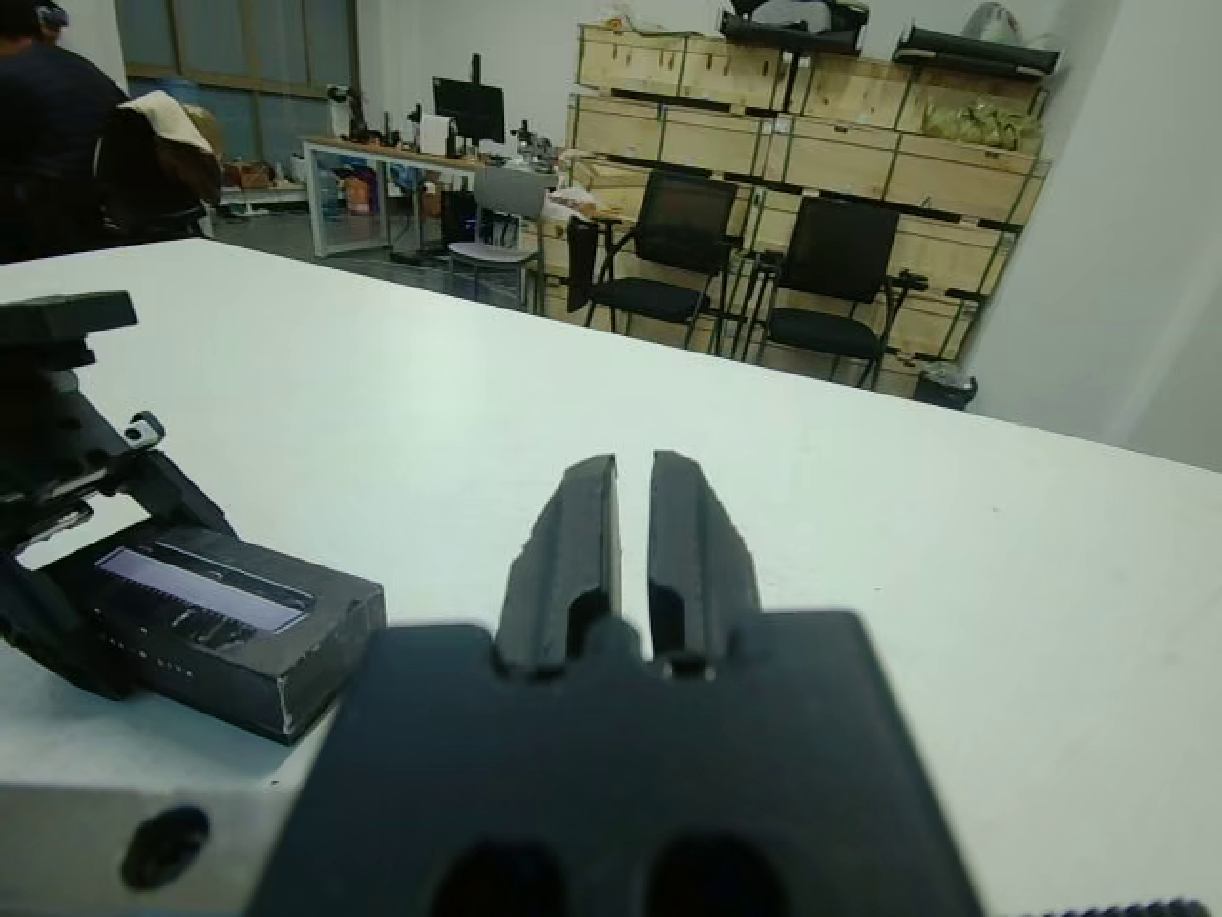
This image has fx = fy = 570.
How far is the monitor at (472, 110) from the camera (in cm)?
377.7
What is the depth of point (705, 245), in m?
2.455
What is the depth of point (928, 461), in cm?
49.5
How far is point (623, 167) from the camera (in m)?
2.813
